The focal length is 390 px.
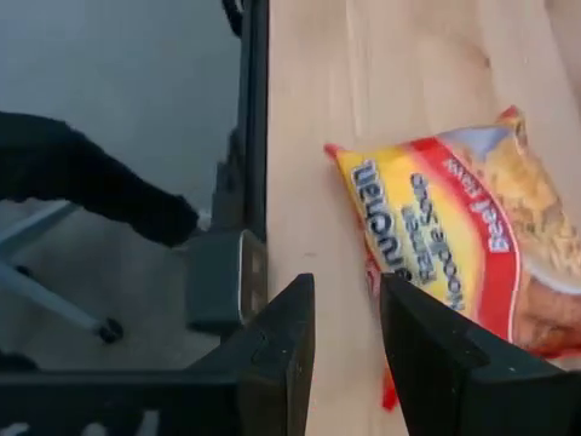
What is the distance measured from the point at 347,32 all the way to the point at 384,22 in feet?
0.089

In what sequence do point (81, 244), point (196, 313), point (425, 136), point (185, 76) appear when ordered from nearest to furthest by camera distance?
point (196, 313) < point (425, 136) < point (81, 244) < point (185, 76)

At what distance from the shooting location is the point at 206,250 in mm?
174

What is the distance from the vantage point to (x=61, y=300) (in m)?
1.006

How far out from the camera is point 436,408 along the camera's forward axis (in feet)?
0.220

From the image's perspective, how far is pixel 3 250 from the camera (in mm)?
1108

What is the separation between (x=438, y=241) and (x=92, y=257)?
44.38 inches

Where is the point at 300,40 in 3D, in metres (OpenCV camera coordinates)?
(0.008, -0.127, 0.282)

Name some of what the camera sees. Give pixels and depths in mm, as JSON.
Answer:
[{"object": "beef packet", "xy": [487, 230], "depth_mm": 175}]

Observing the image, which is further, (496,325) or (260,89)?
(260,89)

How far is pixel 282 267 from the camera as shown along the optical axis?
223mm

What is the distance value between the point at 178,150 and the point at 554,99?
43.02 inches

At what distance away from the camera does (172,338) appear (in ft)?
3.324

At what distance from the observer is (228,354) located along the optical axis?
0.208ft

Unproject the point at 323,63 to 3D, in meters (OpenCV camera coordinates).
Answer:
(0.023, -0.107, 0.272)

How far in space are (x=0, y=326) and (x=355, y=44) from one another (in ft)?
3.996

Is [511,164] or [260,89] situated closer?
[511,164]

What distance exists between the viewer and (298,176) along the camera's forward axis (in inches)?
9.57
